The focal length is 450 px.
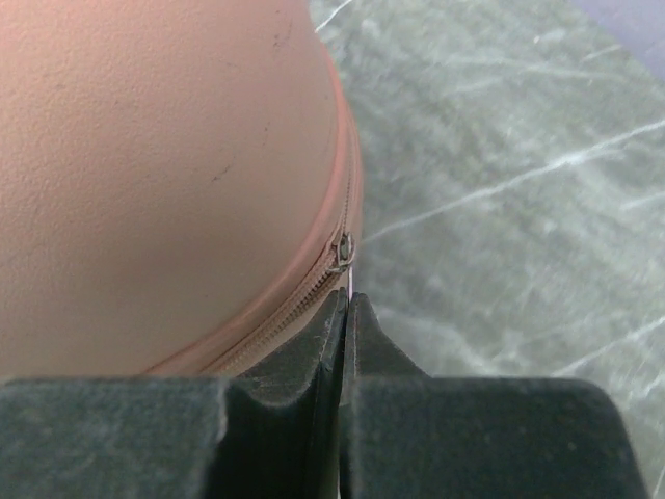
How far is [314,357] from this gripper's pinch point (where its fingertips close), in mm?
59

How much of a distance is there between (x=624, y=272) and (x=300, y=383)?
0.834 feet

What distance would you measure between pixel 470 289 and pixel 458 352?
3.8 centimetres

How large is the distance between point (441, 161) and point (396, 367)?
23.2cm

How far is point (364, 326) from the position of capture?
108 millimetres

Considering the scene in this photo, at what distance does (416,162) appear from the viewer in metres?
0.295

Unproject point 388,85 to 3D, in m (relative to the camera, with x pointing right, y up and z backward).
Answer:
(0.040, 0.115, -0.315)

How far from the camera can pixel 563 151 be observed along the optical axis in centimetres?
28.3

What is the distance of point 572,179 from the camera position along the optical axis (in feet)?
0.908

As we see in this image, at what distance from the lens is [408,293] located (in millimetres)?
271

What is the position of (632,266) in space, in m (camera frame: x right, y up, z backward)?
(0.180, -0.010, -0.256)

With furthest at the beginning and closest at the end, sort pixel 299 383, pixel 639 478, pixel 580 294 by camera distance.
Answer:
pixel 580 294 > pixel 299 383 > pixel 639 478

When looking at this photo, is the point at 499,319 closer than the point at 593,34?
Yes

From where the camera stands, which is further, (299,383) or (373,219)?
(373,219)

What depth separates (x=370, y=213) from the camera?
0.289 meters

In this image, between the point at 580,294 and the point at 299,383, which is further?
the point at 580,294

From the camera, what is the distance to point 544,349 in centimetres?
25.0

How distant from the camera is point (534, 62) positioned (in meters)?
0.304

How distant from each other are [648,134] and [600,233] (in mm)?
79

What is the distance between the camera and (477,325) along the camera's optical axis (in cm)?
25.9

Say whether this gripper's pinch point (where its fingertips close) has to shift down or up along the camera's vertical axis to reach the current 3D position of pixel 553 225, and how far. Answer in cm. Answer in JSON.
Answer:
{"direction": "up", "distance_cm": 3.3}

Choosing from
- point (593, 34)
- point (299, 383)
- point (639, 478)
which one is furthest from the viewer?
point (593, 34)

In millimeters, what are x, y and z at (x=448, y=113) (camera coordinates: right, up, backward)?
(79, 93, -302)

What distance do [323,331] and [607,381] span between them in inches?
8.36

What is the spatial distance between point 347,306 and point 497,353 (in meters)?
0.161

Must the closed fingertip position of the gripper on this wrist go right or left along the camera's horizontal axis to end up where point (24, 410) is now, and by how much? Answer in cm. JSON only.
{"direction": "left", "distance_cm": 2.7}

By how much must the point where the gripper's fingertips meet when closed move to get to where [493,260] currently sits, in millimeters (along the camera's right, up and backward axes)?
(93, 11, -120)
